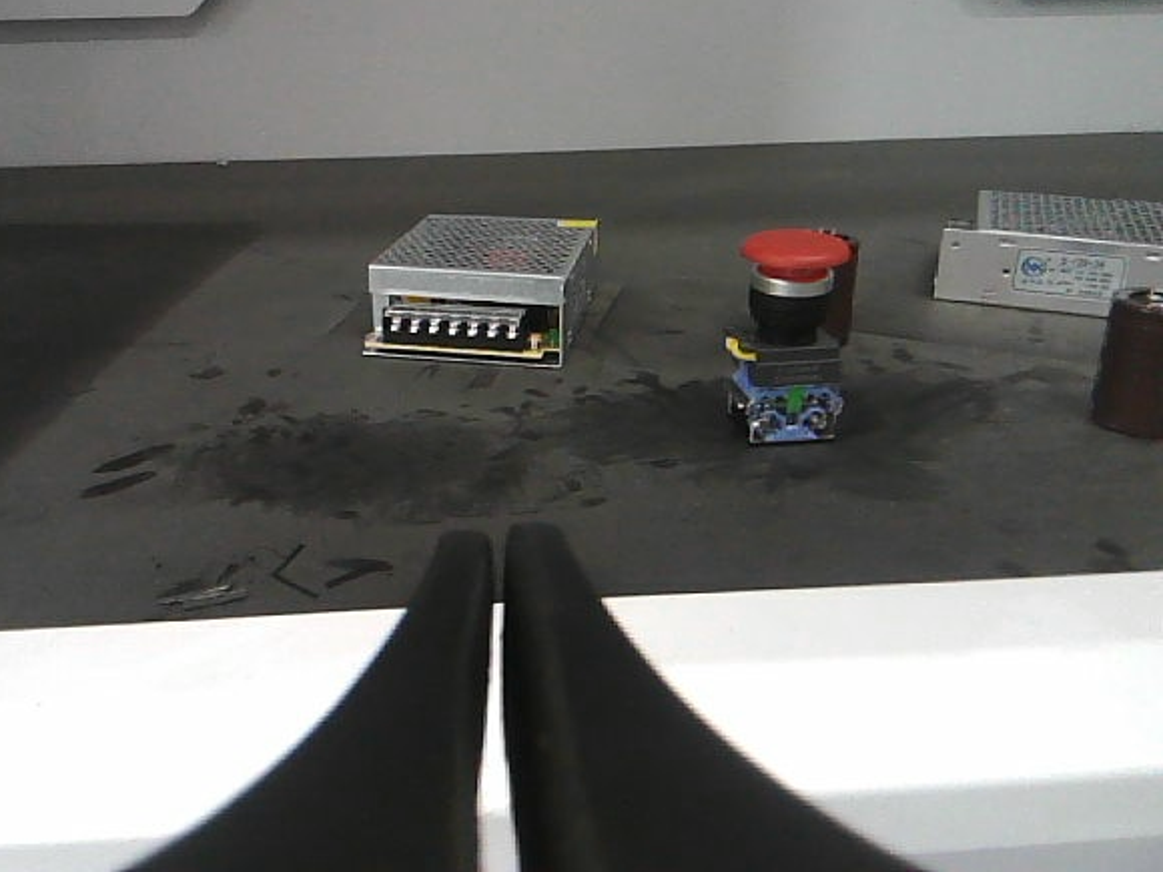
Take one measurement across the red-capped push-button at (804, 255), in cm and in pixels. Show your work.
Physical size ≈ 3.7 cm
Endpoints: (742, 255), (849, 255)
Size in pixels = 849 - 742 = 107 px
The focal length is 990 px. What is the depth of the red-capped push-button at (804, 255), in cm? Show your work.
Depth = focal length · physical size / size in pixels = 990 · 3.7 / 107 = 34.2 cm
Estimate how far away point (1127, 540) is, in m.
0.315
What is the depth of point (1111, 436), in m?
0.382
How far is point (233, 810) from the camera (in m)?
0.065
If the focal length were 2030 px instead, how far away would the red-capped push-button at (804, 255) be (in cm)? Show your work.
Depth = focal length · physical size / size in pixels = 2030 · 3.7 / 107 = 70.2 cm
